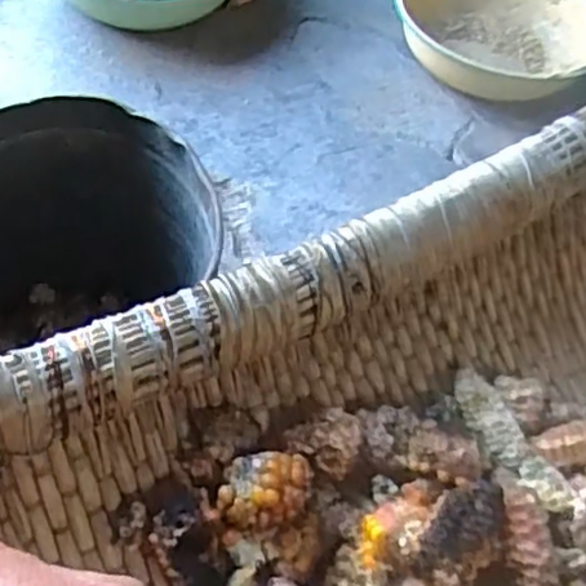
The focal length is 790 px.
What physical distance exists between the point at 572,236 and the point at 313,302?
160mm

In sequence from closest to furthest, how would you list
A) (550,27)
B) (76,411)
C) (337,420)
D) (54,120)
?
(76,411), (337,420), (54,120), (550,27)

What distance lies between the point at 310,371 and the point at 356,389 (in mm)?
26

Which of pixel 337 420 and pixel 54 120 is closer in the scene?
pixel 337 420

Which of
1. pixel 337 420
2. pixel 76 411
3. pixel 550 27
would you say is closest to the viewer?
pixel 76 411

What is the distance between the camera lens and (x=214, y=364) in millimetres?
365

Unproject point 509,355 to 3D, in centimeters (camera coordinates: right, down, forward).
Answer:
(10.9, 2.9, 45.1)

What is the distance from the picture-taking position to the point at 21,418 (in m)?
0.32

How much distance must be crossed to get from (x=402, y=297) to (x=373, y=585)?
0.14 m

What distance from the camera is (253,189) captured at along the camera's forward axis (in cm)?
96.2

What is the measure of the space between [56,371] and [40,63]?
80.8 cm

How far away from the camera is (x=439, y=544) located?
0.35 metres

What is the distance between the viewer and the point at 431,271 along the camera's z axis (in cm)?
41.1

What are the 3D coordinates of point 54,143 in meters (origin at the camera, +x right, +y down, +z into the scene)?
(-0.198, -0.123, 0.629)

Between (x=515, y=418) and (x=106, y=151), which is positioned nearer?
(x=515, y=418)

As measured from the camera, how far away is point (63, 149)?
634 millimetres

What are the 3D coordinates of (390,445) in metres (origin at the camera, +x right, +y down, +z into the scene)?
(0.042, 0.068, 0.397)

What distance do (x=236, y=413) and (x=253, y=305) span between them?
0.05 m

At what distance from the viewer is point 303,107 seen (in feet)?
3.47

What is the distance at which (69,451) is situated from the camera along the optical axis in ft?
1.15

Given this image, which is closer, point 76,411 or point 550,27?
point 76,411

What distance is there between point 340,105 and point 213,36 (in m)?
0.22

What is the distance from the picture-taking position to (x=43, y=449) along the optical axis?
1.090 feet
